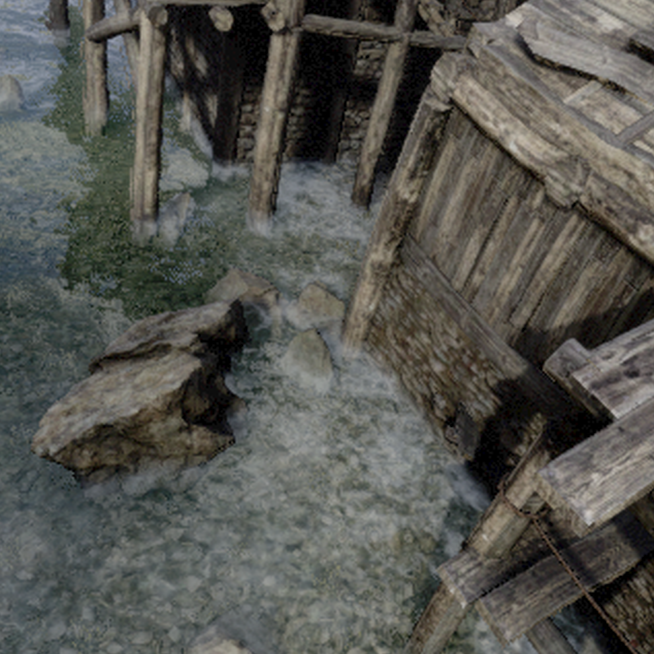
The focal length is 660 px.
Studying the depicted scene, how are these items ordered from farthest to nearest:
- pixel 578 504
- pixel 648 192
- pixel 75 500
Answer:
pixel 75 500 > pixel 648 192 > pixel 578 504

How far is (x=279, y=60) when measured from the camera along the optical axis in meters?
12.7

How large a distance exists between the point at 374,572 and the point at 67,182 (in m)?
11.1

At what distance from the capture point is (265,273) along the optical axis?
13.8m

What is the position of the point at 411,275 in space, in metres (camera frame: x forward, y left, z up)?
(10.30, -1.37, 0.77)

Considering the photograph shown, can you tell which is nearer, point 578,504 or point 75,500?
point 578,504

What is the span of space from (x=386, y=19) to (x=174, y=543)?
12192 mm

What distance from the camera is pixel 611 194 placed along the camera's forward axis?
679cm

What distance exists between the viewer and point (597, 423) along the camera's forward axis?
15.5 ft

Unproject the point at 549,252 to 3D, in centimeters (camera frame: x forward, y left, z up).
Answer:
(770, -269, 88)

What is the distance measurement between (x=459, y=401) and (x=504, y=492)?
3993 millimetres

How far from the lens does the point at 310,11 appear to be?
580 inches

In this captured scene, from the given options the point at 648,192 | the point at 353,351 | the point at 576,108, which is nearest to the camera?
the point at 648,192

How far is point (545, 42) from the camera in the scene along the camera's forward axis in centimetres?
779

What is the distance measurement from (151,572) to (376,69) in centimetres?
1229

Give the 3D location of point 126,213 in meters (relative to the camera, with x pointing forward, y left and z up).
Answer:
(14.92, 4.07, 2.31)

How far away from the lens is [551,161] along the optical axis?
7395 mm

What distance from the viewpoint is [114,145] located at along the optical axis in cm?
1700

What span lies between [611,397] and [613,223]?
10.0ft

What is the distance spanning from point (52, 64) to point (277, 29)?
32.6 feet

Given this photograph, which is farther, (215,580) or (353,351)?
(353,351)

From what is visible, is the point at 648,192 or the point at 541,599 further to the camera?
the point at 648,192

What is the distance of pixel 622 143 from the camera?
6.76m
